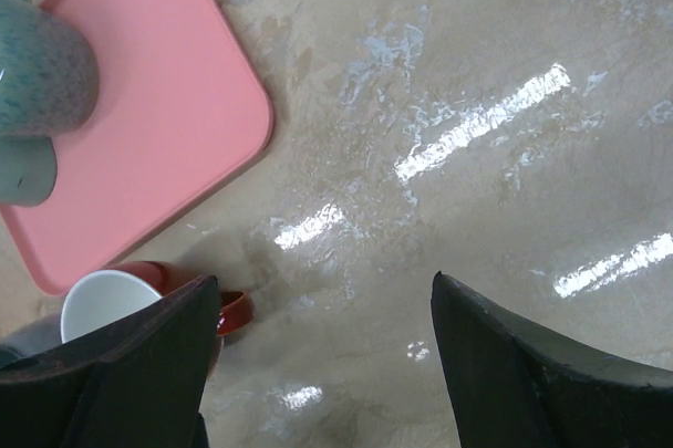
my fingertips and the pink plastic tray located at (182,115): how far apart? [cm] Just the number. 24.9
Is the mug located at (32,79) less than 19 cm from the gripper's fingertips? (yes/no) No
